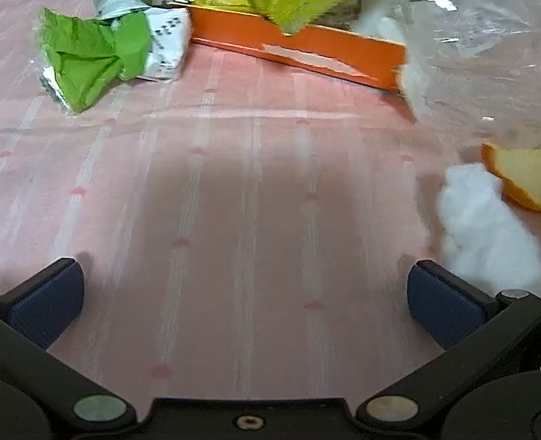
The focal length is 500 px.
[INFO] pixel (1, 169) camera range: 8in.
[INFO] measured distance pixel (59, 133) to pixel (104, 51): 2in.
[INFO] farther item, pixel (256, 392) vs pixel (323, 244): Pixel (323, 244).
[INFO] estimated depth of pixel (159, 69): 9in.
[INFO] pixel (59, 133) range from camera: 8in.
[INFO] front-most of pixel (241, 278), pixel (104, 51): Pixel (241, 278).
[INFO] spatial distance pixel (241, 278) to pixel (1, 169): 5in.
